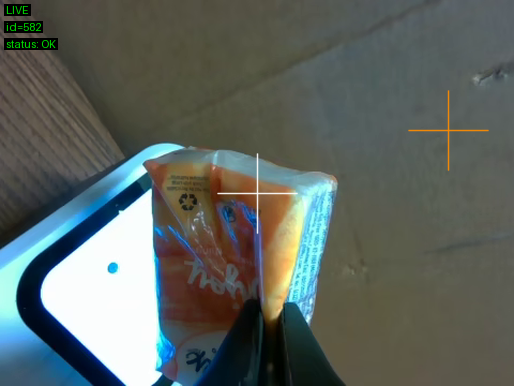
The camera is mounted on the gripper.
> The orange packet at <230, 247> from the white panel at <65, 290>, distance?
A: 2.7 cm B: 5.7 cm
B: 5.7 cm
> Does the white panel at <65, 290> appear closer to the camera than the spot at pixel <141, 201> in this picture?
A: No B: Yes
B: Yes
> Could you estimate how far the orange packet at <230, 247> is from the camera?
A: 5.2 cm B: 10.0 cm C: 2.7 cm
B: 10.0 cm
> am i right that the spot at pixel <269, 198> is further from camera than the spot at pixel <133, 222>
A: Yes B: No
B: No
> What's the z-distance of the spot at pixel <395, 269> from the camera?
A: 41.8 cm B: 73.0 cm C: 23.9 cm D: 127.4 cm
C: 23.9 cm
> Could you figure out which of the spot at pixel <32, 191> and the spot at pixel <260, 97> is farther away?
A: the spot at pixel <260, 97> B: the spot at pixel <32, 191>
A: the spot at pixel <260, 97>
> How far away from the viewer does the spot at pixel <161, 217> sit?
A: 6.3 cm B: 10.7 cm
B: 10.7 cm
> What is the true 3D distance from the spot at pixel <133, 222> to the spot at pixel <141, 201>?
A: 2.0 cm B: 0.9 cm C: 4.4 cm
B: 0.9 cm
